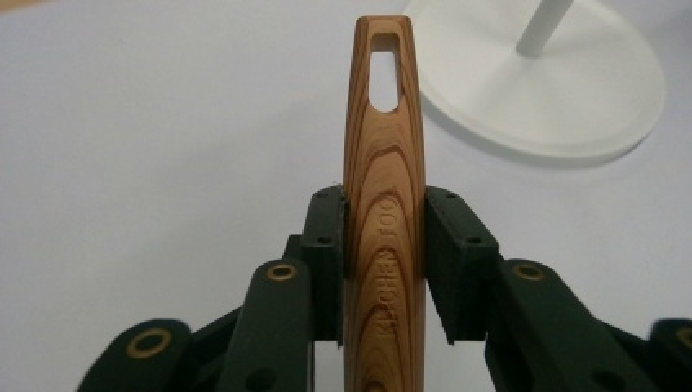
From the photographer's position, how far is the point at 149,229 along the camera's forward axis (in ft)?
0.66

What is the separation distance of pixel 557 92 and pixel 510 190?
0.326 feet

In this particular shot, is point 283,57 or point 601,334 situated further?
point 283,57

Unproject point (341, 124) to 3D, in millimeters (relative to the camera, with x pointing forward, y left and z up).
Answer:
(245, 3, 49)

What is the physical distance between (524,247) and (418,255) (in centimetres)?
14.2

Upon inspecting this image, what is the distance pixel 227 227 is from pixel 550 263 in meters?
0.19

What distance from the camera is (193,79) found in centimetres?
26.0

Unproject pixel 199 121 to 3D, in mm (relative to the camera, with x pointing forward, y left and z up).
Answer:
(242, 100, 51)

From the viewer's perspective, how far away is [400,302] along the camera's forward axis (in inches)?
3.55

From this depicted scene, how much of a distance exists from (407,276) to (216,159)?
0.570 feet

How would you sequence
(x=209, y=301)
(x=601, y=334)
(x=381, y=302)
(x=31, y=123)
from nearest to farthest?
1. (x=601, y=334)
2. (x=381, y=302)
3. (x=209, y=301)
4. (x=31, y=123)

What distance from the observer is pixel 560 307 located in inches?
2.39

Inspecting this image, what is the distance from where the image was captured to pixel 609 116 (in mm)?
254

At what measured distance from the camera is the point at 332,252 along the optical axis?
7.5 centimetres

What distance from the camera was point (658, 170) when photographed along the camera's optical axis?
24.0 cm

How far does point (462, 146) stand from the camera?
242 mm

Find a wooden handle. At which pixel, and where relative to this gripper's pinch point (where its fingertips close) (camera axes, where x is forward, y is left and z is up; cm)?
(384, 147), offset (-1.7, -0.1, 2.1)

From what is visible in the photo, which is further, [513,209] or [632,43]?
[632,43]
